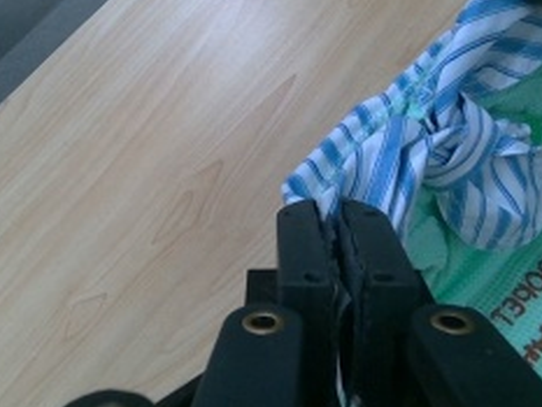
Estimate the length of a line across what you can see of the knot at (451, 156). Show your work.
Real size ≈ 2.0 cm
Edges: (430, 182), (487, 115)
Size in pixels = √((487 − 430)² + (182 − 115)²) = 88 px
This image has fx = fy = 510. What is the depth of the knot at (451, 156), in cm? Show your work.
Distance from the camera = focal length × real size ÷ size in pixels = 510 × 2.0 ÷ 88 = 11.6 cm
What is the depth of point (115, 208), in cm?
30.0
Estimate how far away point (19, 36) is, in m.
1.346
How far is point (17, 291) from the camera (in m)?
0.290
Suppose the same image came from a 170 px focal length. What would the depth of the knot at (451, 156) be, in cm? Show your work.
Distance from the camera = focal length × real size ÷ size in pixels = 170 × 2.0 ÷ 88 = 3.9 cm
